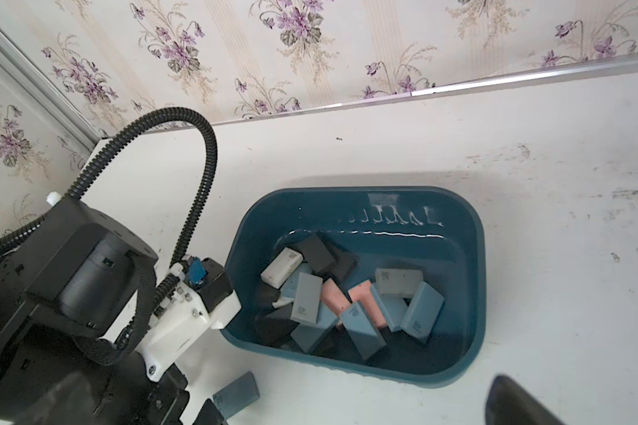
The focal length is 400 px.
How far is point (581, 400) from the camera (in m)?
0.295
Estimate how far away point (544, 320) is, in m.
0.333
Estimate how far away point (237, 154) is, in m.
0.623
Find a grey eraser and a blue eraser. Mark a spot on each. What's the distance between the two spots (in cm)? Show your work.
Grey eraser: at (306, 303), depth ≈ 38.8 cm
Blue eraser: at (427, 300), depth ≈ 36.0 cm
Offset in the image plane ≈ 10.9 cm
Depth offset = 38.8 − 36.0 = 2.8 cm
Distance = √(offset in the image plane² + depth offset²) = √(10.9² + 2.8²) = 11.3 cm
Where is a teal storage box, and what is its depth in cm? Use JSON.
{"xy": [400, 227], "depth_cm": 41.8}
